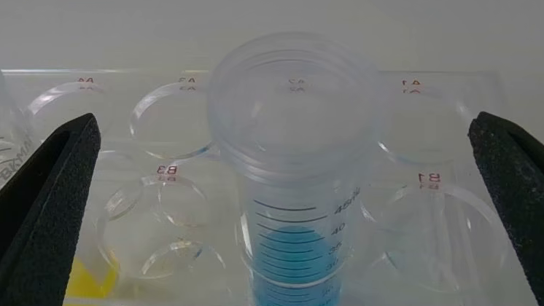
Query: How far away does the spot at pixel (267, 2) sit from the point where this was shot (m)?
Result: Approximately 0.307 m.
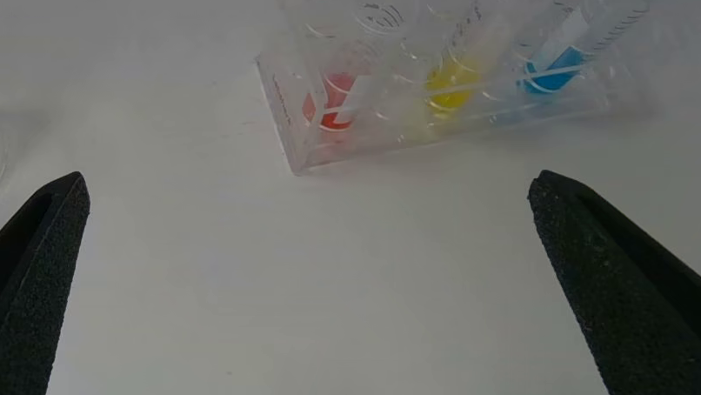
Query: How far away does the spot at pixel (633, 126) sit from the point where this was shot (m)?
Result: Approximately 0.436 m.
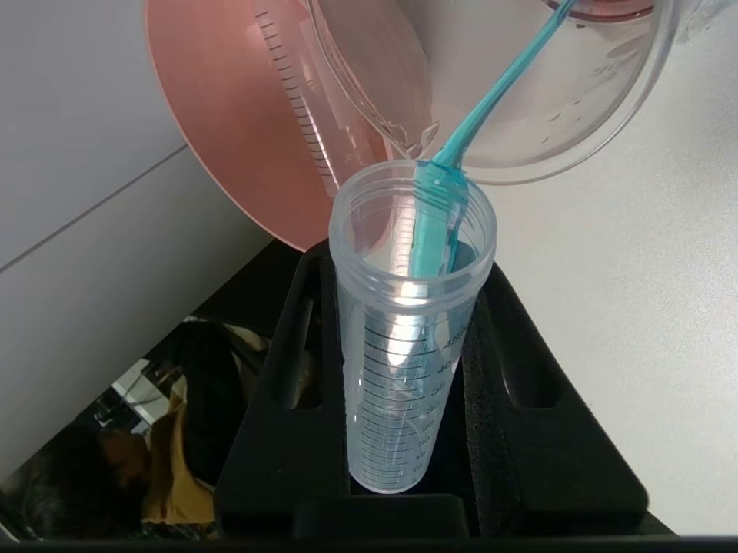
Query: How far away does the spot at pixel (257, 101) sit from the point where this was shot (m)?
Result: Approximately 0.280 m.
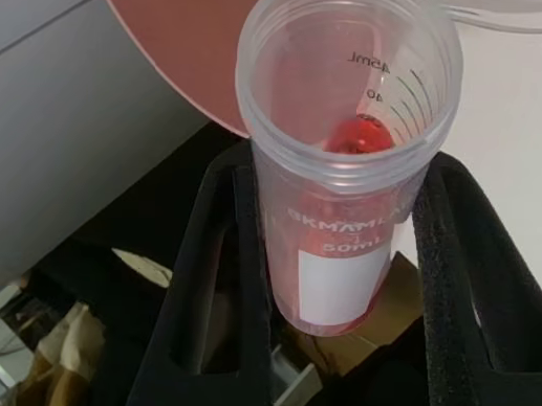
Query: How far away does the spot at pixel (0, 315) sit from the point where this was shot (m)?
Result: Approximately 2.351 m.
